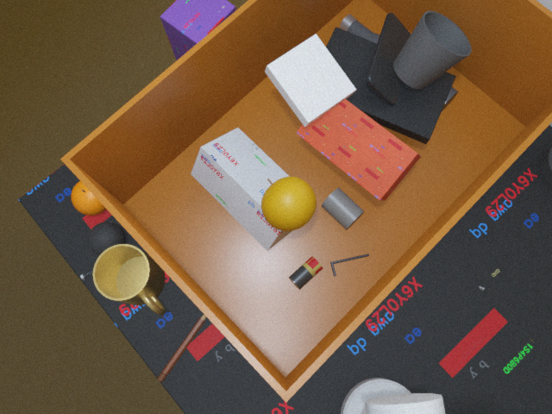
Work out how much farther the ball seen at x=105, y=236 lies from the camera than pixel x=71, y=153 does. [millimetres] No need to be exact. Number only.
140
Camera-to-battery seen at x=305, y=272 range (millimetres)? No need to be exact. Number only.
774
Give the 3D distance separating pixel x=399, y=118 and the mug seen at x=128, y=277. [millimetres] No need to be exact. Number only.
497
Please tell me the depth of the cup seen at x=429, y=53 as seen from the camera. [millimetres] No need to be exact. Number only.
704
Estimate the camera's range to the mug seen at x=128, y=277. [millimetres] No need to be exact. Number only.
802
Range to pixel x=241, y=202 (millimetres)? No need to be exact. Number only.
752
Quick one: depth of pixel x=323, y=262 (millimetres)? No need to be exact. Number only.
804
